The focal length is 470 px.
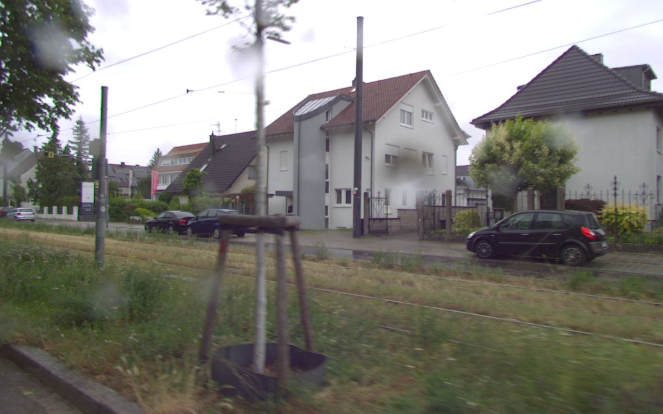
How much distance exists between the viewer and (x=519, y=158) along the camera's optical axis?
20.0 metres

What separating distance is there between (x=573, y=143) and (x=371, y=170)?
12.5m

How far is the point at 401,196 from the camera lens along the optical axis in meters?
32.2

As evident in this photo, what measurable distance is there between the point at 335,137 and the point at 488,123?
33.0 ft

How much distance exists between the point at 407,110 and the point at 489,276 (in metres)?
24.0

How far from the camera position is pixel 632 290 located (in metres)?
8.50

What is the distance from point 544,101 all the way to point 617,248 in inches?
477

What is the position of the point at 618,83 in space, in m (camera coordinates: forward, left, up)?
(23.95, -14.82, 6.17)

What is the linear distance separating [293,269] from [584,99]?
67.6 feet

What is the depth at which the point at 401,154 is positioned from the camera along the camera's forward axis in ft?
106

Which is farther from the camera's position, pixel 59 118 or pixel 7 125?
pixel 59 118

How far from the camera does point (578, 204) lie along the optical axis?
2102 cm

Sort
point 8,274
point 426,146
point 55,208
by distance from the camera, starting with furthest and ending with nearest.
point 55,208
point 426,146
point 8,274

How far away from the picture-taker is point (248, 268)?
11.3 m

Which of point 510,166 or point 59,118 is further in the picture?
point 510,166

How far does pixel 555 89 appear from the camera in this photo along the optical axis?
26.1 metres

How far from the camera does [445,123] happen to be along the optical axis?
36.9 metres

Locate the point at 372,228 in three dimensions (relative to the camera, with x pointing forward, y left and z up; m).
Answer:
(24.56, -2.17, -1.06)

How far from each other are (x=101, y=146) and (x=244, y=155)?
34.9m

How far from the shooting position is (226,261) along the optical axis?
41.7 ft

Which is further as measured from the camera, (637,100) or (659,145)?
(659,145)

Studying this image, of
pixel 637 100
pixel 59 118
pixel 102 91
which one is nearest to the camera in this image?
pixel 102 91

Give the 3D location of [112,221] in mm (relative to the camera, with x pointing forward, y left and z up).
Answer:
(44300, 20720, -1314)
